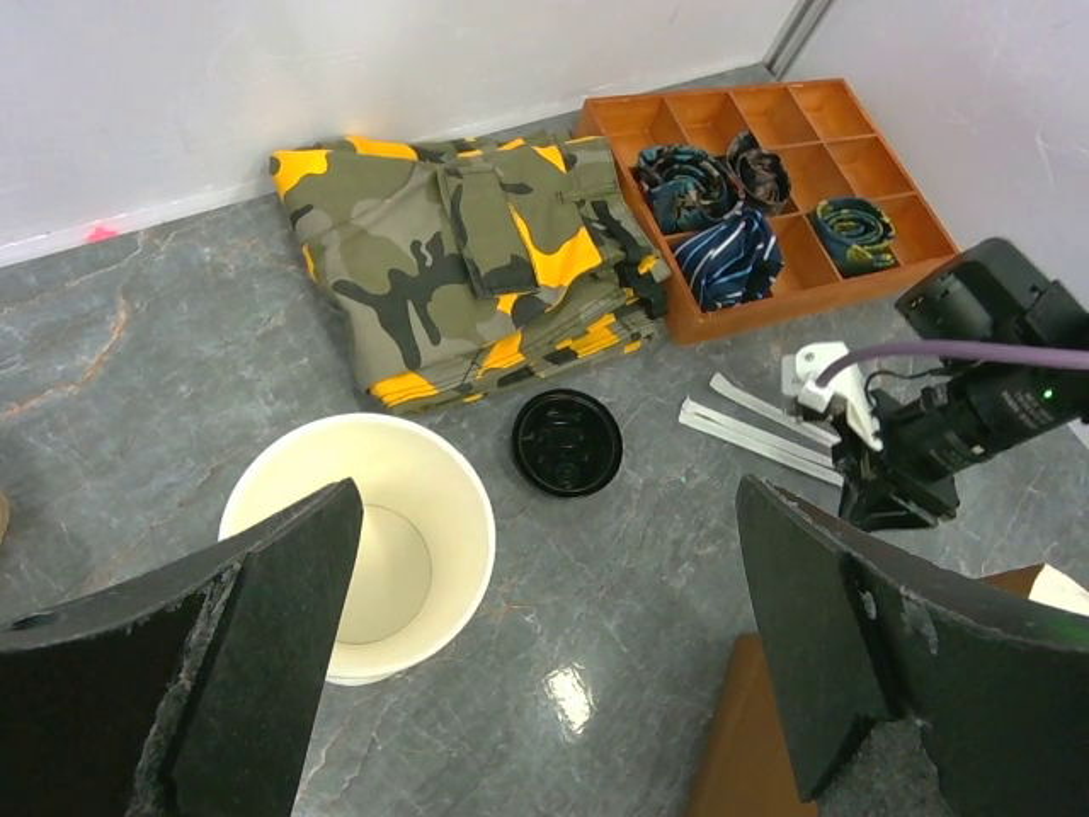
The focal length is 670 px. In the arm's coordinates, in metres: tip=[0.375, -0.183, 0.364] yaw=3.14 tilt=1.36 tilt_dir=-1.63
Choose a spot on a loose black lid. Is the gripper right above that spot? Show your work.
Loose black lid: at (567, 445)
Going straight down, the gripper lands at: (490, 582)
Gap right in the image ≈ 0.092 m
Gap up in the image ≈ 0.168 m
Image right, in the arm's axes = (cos(yaw), sin(yaw)) = (cos(3.14), sin(3.14)) = (-1.000, 0.002)
Image up, in the arm's axes = (-sin(yaw), cos(yaw)) = (-0.002, -1.000)
Move = gap right × image right + gap up × image up = 0.092 × (-1.000, 0.002) + 0.168 × (-0.002, -1.000) = (-0.092, -0.168) m
Target = tip + move = (0.375, -0.183) + (-0.092, -0.168) = (0.283, -0.351) m
Length of the move = √((-0.092)² + (-0.168)²) = 0.192 m
Lined up (within 0.02 m)? 0.192 ≥ 0.02, so no
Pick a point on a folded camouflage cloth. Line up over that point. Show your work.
Folded camouflage cloth: at (477, 256)
Going straight down, the gripper lands at: (490, 582)
Gap right in the image ≈ 0.007 m
Gap up in the image ≈ 0.313 m
Image right, in the arm's axes = (cos(yaw), sin(yaw)) = (cos(3.14), sin(3.14)) = (-1.000, 0.002)
Image up, in the arm's axes = (-sin(yaw), cos(yaw)) = (-0.002, -1.000)
Move = gap right × image right + gap up × image up = 0.007 × (-1.000, 0.002) + 0.313 × (-0.002, -1.000) = (-0.008, -0.313) m
Target = tip + move = (0.375, -0.183) + (-0.008, -0.313) = (0.367, -0.496) m
Length of the move = √((-0.008)² + (-0.313)²) = 0.313 m
Lined up to begin with (within 0.02 m)? 0.313 ≥ 0.02, so no
